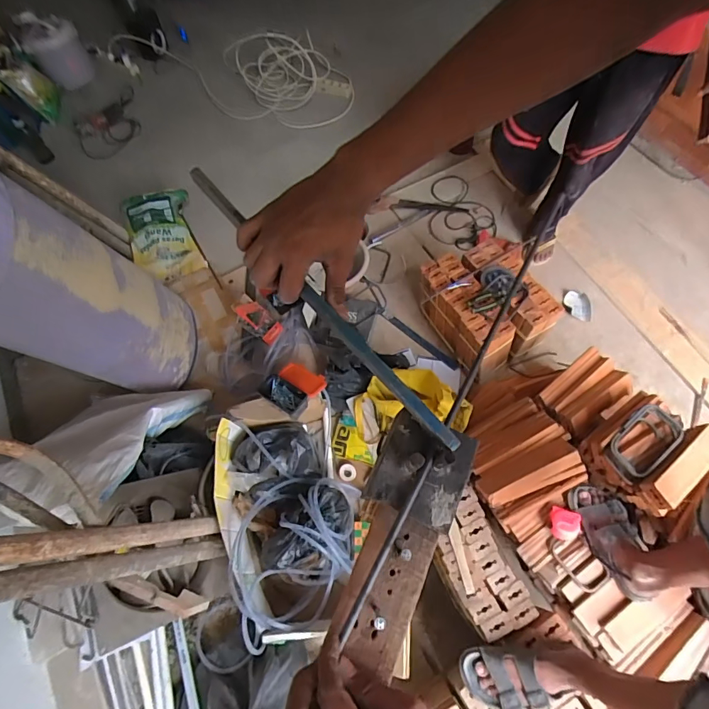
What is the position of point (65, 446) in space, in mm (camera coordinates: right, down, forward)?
(-761, 243, 1138)

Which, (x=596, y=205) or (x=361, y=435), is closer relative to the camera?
(x=361, y=435)

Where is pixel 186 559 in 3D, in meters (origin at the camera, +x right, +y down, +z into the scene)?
(-0.377, 0.460, 0.967)

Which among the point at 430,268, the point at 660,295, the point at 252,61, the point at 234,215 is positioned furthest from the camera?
the point at 252,61

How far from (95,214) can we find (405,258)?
3.705 feet

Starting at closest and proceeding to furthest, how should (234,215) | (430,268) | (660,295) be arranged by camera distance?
(234,215)
(430,268)
(660,295)

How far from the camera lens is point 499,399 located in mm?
1222

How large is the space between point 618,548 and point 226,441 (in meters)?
0.980

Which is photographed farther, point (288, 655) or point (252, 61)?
point (252, 61)

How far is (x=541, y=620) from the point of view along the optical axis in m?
0.956

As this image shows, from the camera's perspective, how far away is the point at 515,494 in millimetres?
1017

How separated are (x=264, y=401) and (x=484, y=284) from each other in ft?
2.472

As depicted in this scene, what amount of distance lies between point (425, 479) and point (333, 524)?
0.755 metres

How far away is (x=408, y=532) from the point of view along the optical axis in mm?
383

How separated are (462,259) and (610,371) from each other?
53.5 cm

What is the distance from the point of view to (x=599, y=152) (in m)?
1.188

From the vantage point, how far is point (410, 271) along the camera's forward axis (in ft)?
5.456

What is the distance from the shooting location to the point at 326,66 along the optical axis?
2.078 meters

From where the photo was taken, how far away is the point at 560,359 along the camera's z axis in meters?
1.440

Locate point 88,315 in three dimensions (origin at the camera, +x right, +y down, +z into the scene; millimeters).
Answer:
(-674, -100, 1095)

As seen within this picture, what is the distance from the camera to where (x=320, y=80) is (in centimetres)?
208.4

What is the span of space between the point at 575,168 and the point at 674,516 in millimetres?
928

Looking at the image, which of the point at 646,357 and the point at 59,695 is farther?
the point at 646,357
